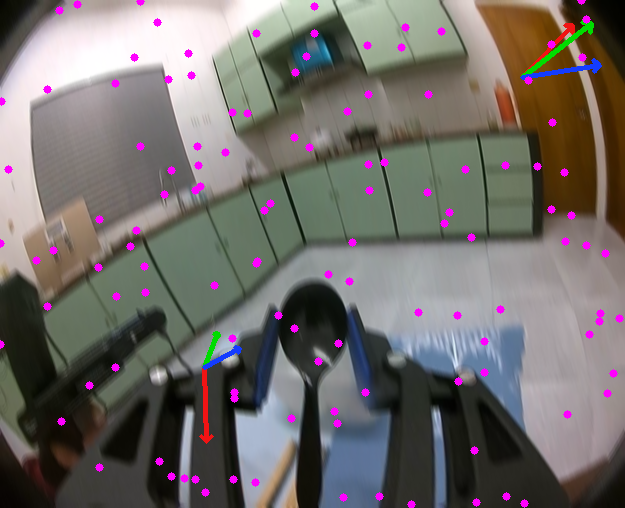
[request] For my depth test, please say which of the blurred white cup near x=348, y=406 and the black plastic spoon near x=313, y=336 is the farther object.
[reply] The farther one is the blurred white cup.
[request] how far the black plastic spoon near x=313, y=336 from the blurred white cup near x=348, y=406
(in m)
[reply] It comes to 0.21 m.
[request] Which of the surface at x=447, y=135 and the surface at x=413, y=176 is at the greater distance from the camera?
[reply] the surface at x=413, y=176
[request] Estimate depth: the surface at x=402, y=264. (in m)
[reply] That's 1.56 m.
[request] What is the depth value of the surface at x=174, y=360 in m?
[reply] Estimated at 1.27 m.
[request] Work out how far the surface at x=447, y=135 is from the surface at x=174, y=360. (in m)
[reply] Best guess: 2.33 m.
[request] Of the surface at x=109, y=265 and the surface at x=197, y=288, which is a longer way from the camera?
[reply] The surface at x=197, y=288 is deeper.
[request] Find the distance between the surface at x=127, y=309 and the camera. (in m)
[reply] Roughly 1.08 m.
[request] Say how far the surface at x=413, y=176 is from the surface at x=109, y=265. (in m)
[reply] ~2.04 m
